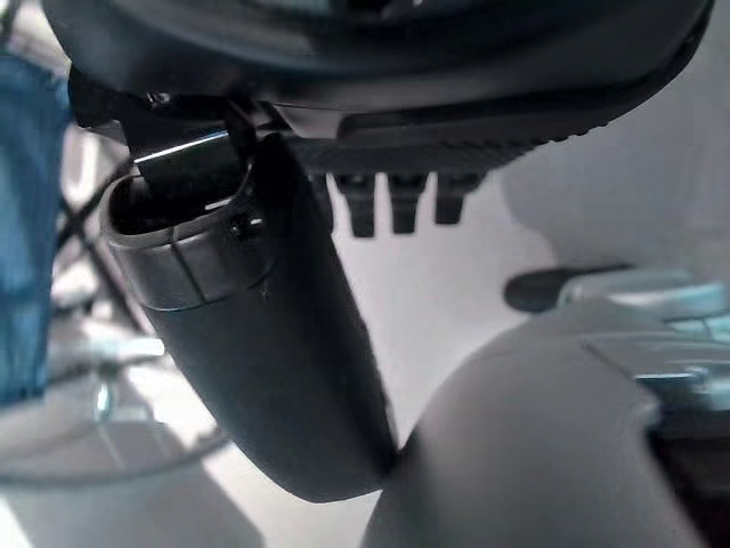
Question: Based on this photo, what's the distance between pixel (384, 443) and pixel (550, 241)? [mm] No need to be exact.
Answer: around 507mm

Question: Tell me the distance from the viewpoint to pixel (403, 144). [mm] No need to be exact.
Answer: around 71mm

Question: Range to pixel (589, 493)? [mm] No need to be exact.
Answer: around 122mm

Question: How far from pixel (342, 123) is pixel (403, 144)? [mm] No need to be exact.
Answer: around 14mm

Question: So how far away from us is pixel (384, 443) in this picture? [mm] No need to be exact.
Answer: around 92mm

Question: Pixel (261, 440) or pixel (543, 263), which one's closer?
Answer: pixel (261, 440)

Question: What's the depth of pixel (550, 241) in this frame? [mm] No need to be exact.
Answer: around 509mm

Question: What depth does the camera see pixel (342, 123) at? [mm] No need to be exact.
Answer: around 64mm

